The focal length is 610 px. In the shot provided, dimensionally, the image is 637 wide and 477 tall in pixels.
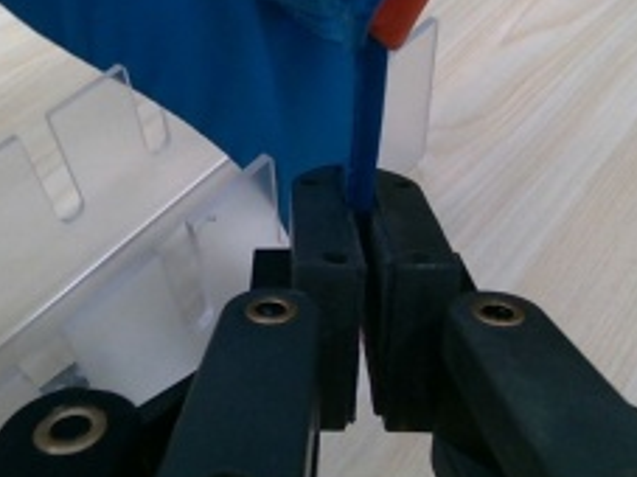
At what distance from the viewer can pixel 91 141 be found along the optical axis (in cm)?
19.3

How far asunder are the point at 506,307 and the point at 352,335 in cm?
2.1

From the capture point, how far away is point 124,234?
226 mm

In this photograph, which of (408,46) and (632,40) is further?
(632,40)

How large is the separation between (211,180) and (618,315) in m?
0.155

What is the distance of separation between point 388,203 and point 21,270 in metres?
0.145

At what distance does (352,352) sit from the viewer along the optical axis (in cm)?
8.5

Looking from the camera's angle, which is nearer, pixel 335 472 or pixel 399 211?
pixel 399 211

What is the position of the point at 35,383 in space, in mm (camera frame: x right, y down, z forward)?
(-61, 31, 130)

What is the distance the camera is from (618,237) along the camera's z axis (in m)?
0.222

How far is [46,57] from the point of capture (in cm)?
30.3

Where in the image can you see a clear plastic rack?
(65, 265)

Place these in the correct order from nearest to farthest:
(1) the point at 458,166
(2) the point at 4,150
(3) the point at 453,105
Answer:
(2) the point at 4,150
(1) the point at 458,166
(3) the point at 453,105

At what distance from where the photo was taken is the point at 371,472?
179mm

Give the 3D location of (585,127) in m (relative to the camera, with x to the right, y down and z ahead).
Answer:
(0.111, -0.046, 0.254)

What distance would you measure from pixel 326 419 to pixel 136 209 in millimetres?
160

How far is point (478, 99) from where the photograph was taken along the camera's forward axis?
26.7 centimetres

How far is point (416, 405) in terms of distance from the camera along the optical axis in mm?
88
